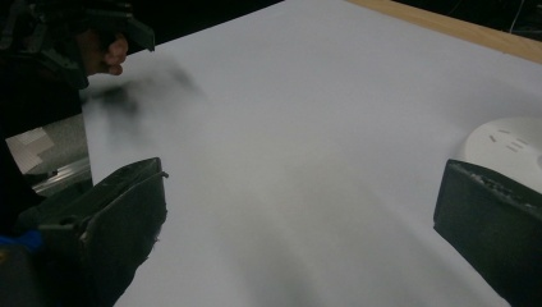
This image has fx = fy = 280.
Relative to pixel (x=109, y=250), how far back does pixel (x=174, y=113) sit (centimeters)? 29.6
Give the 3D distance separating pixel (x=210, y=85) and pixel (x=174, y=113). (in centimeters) 6.9
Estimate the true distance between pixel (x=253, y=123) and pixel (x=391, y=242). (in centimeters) 18.9
